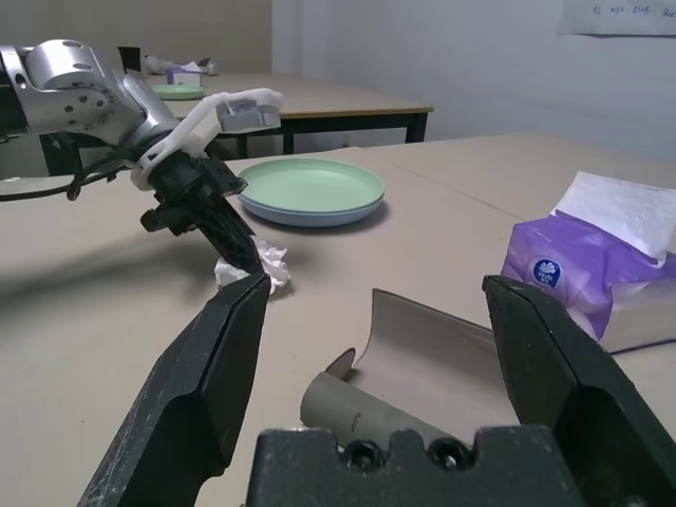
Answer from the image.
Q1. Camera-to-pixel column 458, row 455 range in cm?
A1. 6.0 centimetres

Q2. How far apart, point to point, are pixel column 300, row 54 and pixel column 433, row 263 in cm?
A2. 250.4 centimetres

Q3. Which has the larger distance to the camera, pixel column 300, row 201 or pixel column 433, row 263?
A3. pixel column 300, row 201

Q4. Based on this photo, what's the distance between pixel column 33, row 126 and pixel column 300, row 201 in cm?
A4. 29.0 centimetres

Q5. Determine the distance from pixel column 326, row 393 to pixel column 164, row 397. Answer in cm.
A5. 16.4 centimetres

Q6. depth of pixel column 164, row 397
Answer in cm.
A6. 7.6 centimetres

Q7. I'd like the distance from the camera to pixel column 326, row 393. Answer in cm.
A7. 22.9 centimetres

